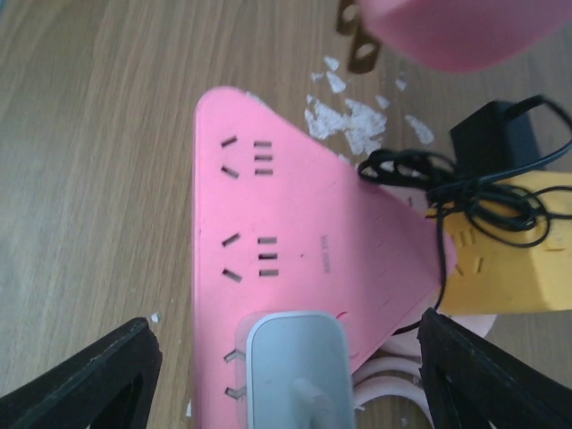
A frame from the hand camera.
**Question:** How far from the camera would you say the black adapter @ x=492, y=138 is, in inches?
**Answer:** 7.2 inches.

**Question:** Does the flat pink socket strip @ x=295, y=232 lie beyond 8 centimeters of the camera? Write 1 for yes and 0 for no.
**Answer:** 1

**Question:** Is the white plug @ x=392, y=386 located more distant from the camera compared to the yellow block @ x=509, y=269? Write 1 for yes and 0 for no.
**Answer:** 1

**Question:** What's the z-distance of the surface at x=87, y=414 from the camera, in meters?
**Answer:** 0.064 meters.

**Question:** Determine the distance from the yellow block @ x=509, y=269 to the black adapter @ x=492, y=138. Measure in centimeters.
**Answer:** 7.5 centimeters.

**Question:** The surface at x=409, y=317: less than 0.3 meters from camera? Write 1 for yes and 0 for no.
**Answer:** 1

